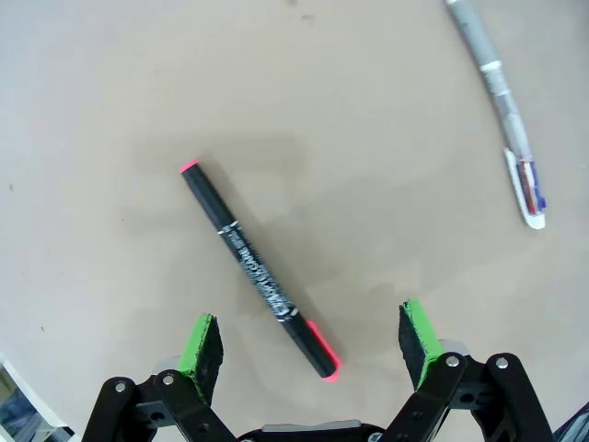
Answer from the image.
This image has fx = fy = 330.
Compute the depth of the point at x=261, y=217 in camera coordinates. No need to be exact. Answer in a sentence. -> The camera is 155 mm from the point at x=261, y=217.
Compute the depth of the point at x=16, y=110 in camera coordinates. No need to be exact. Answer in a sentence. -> The camera is 139 mm from the point at x=16, y=110.
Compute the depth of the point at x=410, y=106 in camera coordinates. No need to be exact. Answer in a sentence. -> The camera is 143 mm from the point at x=410, y=106.
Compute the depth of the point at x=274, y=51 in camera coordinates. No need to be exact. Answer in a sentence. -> The camera is 138 mm from the point at x=274, y=51.
